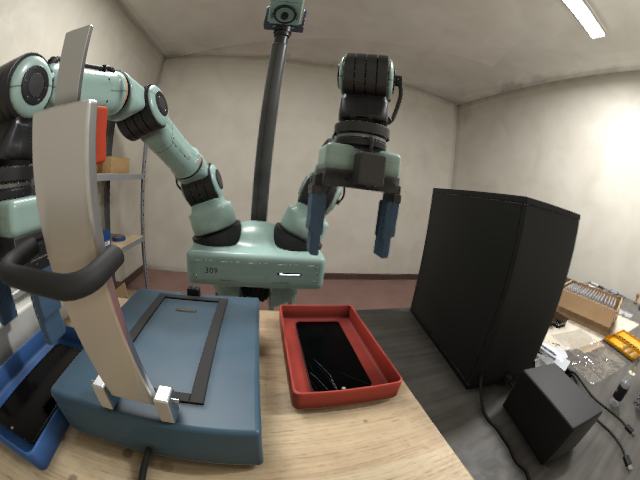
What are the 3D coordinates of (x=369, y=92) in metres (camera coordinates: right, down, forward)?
(0.060, -0.178, 0.271)

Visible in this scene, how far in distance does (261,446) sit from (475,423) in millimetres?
373

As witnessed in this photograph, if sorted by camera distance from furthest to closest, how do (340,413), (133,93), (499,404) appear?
(499,404) → (133,93) → (340,413)

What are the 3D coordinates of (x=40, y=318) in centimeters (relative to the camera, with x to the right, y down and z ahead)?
(-24.8, 7.0, 12.1)

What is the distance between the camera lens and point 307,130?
2602 millimetres

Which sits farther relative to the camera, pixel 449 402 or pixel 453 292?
pixel 453 292

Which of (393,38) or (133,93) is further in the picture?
(393,38)

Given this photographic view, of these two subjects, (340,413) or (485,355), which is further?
(485,355)

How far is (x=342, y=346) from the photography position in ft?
1.12

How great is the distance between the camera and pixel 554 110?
4.780 feet

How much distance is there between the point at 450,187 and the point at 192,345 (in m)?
3.56

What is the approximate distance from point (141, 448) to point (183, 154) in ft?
1.78

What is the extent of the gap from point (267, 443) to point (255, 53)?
3.05 meters

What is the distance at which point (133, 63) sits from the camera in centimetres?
150.5

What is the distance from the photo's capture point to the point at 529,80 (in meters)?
1.57

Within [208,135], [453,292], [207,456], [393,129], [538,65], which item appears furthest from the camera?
[393,129]

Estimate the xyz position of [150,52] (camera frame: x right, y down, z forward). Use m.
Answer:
(-1.733, -1.917, 1.717)

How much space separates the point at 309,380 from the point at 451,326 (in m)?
0.37

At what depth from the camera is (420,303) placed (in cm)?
66.2

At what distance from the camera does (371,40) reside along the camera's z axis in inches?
70.49

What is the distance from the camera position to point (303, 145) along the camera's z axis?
8.638 ft

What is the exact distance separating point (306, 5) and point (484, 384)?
2.31 meters

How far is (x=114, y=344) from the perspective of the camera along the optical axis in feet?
0.33
